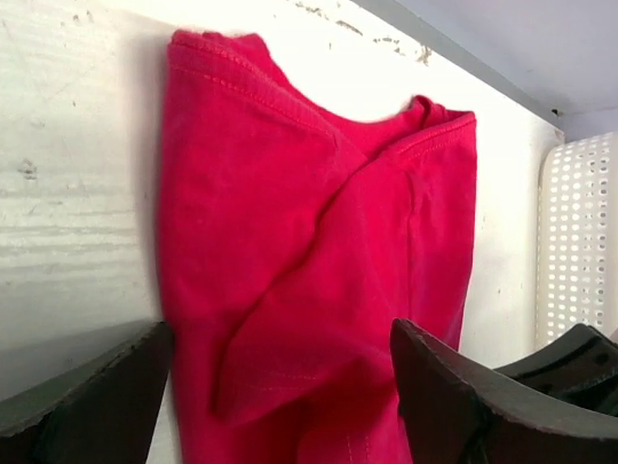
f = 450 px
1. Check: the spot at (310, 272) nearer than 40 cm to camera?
yes
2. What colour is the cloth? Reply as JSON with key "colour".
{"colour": "red"}
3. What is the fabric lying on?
A scuffed white surface
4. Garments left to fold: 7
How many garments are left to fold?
7 garments
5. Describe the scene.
A folded piece of bright red fabric lies on a worn white surface, with dark gripper fingers reaching in from the bottom of the view. Part of a white container with small holes is visible at the right edge.
